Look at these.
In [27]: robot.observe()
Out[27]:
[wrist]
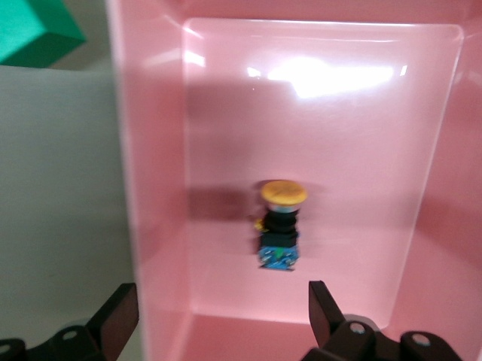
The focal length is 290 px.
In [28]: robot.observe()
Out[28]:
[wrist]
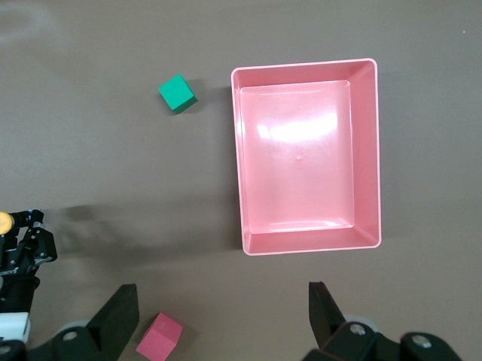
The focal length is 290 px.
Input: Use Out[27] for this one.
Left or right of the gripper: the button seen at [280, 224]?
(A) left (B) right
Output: (B) right
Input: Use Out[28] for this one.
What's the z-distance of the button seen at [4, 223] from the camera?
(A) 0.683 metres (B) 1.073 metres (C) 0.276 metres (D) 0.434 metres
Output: (D) 0.434 metres
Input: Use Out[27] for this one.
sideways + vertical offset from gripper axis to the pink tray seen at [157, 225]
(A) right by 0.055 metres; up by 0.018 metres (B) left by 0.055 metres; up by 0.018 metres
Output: (B) left by 0.055 metres; up by 0.018 metres
